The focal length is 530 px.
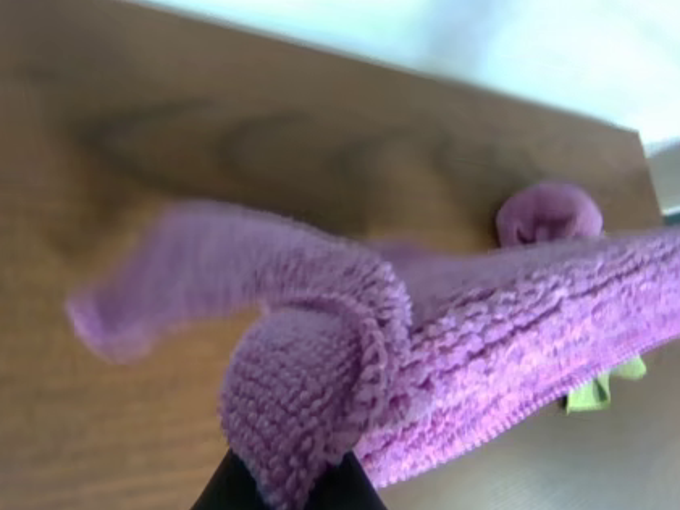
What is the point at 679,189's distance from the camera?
110.7 centimetres

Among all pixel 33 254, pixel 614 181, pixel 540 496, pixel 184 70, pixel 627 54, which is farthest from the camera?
pixel 614 181

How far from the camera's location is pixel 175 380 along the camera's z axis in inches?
12.02

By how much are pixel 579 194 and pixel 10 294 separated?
0.540m

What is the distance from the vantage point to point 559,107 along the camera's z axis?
0.735 m

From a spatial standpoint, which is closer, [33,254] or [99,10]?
[33,254]

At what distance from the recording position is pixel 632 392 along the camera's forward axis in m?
0.685

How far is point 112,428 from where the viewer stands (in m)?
0.276

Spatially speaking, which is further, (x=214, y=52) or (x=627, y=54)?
(x=627, y=54)

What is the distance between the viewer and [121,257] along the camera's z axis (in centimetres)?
29.8

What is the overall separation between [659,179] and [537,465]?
0.823 m

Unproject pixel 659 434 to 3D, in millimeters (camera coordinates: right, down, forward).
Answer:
(401, 227, 708)

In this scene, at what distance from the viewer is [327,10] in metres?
0.431

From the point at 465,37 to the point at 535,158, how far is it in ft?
0.641

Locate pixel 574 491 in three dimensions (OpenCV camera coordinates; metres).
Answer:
(0.232, 0.237, 0.554)

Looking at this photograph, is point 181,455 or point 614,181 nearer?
point 181,455

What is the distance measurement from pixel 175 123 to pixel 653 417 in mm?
687

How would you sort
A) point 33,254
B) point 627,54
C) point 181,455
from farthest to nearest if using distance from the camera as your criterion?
point 627,54, point 181,455, point 33,254

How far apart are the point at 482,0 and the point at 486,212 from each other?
202 millimetres

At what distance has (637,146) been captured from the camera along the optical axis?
0.890 m

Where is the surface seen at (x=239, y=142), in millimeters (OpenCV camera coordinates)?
(-73, -81, 372)

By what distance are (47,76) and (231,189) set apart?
13.3 cm

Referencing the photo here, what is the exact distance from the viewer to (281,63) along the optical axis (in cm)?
41.7
